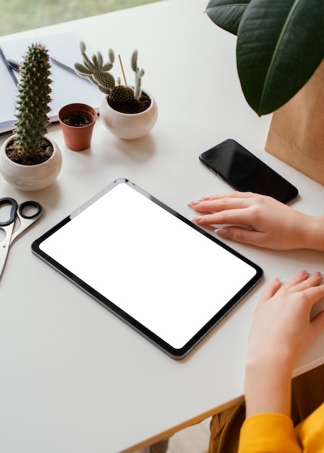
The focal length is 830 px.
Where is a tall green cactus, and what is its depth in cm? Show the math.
Pixel: (33, 100)
Endpoints: (27, 155), (38, 43)
Span in pixels = √((38 − 27)² + (155 − 43)²) = 113 px
Physical span ≈ 14.7 cm
Depth = focal length × physical span / span in pixels = 830 × 14.7 / 113 = 108.0 cm
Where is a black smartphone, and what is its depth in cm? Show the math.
Pixel: (246, 171)
Endpoints: (204, 151), (296, 196)
Span in pixels = √((296 − 204)² + (196 − 151)²) = 102 px
Physical span ≈ 14.9 cm
Depth = focal length × physical span / span in pixels = 830 × 14.9 / 102 = 121.2 cm
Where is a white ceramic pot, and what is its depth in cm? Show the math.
Pixel: (128, 120)
Endpoints: (101, 119), (156, 120)
Span in pixels = √((156 − 101)² + (120 − 119)²) = 55 px
Physical span ≈ 7.9 cm
Depth = focal length × physical span / span in pixels = 830 × 7.9 / 55 = 119.2 cm
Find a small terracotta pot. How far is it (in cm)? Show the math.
Pixel: (77, 132)
Endpoints: (77, 103), (77, 150)
Span in pixels = 150 − 103 = 47 px
Physical span ≈ 6.8 cm
Depth = focal length × physical span / span in pixels = 830 × 6.8 / 47 = 120.1 cm
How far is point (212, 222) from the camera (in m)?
1.143
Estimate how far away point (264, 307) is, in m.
1.062
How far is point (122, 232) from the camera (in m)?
1.130
